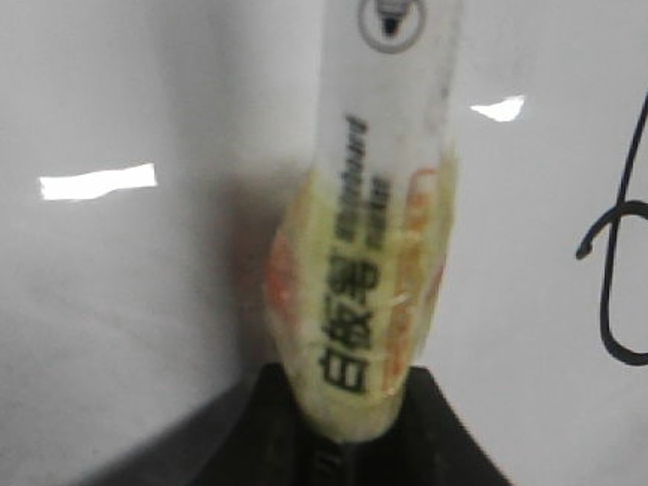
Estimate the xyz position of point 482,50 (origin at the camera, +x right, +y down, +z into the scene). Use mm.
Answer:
(28, -35, 130)

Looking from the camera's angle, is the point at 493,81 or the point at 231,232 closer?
the point at 231,232

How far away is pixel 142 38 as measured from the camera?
9.9cm

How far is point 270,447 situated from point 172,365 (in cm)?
2.9

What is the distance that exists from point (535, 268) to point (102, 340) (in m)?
0.09

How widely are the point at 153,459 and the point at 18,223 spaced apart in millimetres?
42

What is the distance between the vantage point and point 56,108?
97 millimetres

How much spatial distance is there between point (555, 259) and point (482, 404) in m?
0.03

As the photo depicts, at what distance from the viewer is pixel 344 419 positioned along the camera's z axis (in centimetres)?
9.6

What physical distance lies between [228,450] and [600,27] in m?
0.11

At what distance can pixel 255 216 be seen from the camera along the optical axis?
0.11 meters

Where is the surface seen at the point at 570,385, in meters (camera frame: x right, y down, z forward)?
(0.055, 0.032, 0.165)

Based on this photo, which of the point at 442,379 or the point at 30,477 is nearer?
the point at 30,477

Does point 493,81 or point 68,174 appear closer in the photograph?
point 68,174

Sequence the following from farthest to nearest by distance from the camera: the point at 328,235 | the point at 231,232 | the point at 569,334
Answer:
the point at 569,334, the point at 231,232, the point at 328,235

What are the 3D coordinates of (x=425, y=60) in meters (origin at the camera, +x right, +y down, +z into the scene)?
(0.011, -0.019, 0.076)

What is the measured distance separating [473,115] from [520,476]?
0.272ft

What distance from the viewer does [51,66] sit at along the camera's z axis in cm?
9.6

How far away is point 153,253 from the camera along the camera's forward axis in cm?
10.6

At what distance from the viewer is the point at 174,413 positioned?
0.12m

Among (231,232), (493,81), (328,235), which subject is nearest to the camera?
(328,235)

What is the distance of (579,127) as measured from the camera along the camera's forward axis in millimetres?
146

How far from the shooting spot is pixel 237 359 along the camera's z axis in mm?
117
